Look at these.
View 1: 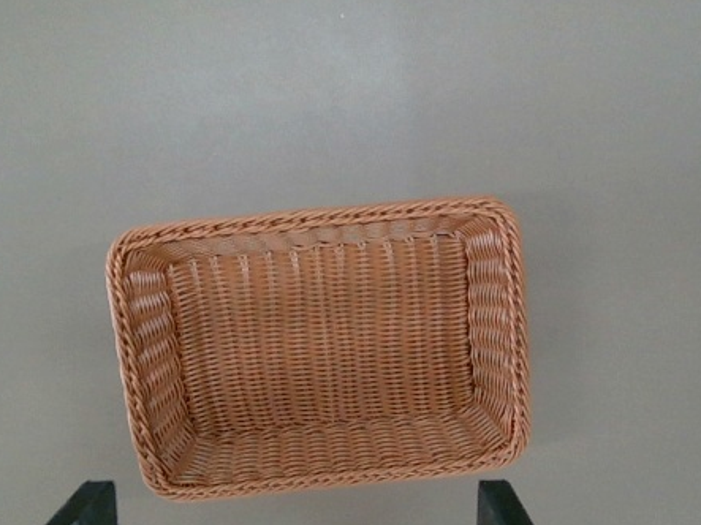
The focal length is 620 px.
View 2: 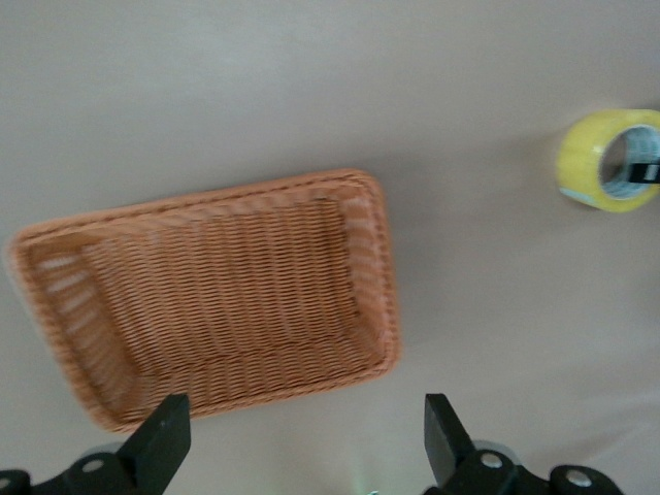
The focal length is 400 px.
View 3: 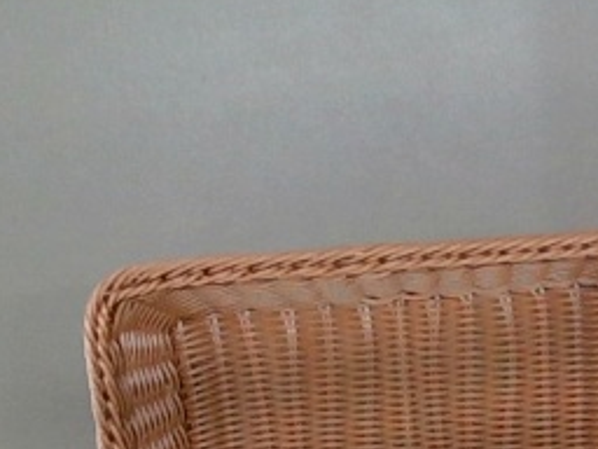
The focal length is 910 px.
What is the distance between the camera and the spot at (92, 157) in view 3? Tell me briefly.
The depth is 22.0 inches.
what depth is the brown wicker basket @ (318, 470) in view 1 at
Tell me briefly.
Roughly 21.4 inches from the viewpoint.
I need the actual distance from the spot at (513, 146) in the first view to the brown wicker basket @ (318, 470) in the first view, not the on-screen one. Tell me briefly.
It's about 13.4 inches.
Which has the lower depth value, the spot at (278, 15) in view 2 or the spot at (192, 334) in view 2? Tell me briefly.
The spot at (278, 15) in view 2 is nearer the lens.
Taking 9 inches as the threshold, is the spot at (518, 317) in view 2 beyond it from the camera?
yes
